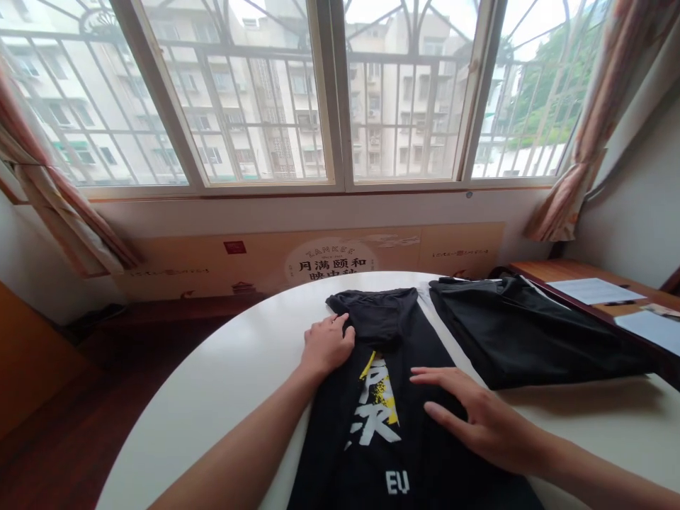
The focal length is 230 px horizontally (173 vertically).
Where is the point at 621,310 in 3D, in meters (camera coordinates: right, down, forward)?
(1.152, 0.300, 0.803)

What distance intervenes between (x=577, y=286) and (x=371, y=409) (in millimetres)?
1289

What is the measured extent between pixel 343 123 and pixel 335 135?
0.077 metres

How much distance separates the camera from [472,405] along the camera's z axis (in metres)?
0.236

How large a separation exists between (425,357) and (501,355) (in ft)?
0.391

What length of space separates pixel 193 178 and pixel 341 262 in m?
0.955

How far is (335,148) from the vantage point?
3.816 feet

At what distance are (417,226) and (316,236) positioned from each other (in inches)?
25.63

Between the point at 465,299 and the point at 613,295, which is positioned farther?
the point at 613,295

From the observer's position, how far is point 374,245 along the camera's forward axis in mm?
1417

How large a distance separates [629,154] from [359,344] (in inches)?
70.81

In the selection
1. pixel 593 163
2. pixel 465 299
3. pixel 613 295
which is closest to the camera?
pixel 465 299

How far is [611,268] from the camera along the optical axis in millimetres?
1154

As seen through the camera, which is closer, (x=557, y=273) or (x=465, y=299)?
(x=465, y=299)

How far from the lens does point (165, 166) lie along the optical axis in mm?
1613

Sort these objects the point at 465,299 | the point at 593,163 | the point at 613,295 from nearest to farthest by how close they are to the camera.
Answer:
the point at 465,299, the point at 613,295, the point at 593,163

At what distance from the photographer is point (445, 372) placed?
0.288 meters

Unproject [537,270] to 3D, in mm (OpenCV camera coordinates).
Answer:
(1139, 121, 1190)

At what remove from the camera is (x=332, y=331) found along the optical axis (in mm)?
417

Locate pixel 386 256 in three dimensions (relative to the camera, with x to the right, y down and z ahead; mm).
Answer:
(310, 12, 1468)

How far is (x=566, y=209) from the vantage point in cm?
123.6

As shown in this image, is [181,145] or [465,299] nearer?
[465,299]

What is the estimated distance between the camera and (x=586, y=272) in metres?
1.181
